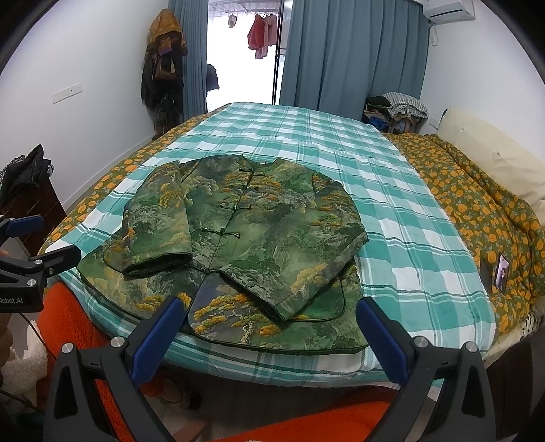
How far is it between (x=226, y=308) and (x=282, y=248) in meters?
0.138

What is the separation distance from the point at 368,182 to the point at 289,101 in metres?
1.994

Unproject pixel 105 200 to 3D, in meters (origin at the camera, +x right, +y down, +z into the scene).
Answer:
(-0.505, -0.105, 0.502)

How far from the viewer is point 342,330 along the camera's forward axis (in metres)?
0.286

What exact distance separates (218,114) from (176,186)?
1.054 m

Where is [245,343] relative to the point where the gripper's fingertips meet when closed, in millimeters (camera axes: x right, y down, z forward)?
(-34, 119, 141)

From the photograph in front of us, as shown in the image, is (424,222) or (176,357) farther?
(424,222)

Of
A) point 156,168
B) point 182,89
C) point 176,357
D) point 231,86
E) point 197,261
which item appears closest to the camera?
point 176,357

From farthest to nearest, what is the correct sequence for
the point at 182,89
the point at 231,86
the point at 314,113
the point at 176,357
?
the point at 231,86 > the point at 182,89 > the point at 314,113 > the point at 176,357

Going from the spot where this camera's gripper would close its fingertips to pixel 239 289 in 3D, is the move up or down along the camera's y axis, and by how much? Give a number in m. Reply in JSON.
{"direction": "down", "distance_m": 0.053}

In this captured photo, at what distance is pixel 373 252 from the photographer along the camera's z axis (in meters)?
0.446

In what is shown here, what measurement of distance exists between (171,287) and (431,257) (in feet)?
2.050

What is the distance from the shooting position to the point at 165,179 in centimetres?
47.4

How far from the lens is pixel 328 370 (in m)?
0.260

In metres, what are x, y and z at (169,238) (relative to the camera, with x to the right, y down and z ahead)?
(-0.184, 0.008, 0.359)

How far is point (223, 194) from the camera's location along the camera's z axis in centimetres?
47.2

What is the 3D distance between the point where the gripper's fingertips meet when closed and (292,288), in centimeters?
19.1

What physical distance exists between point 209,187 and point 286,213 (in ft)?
0.657

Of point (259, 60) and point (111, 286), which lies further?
point (259, 60)

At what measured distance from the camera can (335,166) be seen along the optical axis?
789 mm

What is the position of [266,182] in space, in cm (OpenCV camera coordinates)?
(-0.5, -12.1, 48.4)

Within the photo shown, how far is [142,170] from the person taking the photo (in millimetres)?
634

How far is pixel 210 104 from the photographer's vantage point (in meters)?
2.731

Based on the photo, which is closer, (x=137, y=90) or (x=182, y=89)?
(x=137, y=90)

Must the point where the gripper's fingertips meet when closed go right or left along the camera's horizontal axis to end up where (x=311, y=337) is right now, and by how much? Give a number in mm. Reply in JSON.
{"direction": "right", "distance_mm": 63}

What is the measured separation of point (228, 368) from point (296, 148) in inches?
34.23

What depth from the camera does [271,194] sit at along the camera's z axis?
45.7 centimetres
